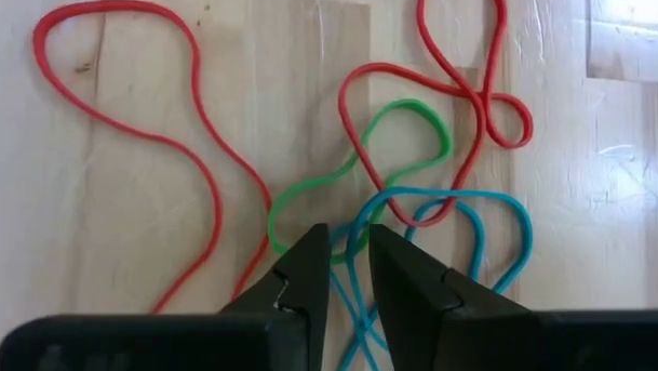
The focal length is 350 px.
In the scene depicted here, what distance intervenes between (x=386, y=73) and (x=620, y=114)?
9.7cm

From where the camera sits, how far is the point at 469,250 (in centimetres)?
12.6

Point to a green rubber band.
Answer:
(348,170)

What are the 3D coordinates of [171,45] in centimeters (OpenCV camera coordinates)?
(-5.2, -4.6, 11.3)

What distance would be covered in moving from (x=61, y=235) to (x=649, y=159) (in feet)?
0.701

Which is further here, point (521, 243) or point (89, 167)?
point (521, 243)

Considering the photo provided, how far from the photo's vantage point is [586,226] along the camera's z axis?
13.4 centimetres

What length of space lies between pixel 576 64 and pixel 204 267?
15.7 cm

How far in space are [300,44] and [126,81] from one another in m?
0.058

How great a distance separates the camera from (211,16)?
11.5cm

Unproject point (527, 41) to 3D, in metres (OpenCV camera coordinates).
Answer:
(0.076, -0.055, 0.134)

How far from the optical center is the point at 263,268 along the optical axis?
0.114m

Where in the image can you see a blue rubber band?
(479, 236)

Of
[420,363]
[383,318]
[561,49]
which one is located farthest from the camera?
[561,49]

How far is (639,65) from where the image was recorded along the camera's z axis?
142 mm

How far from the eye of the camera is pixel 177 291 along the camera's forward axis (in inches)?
4.31

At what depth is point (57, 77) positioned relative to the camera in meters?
0.107

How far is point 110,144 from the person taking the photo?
0.356 ft
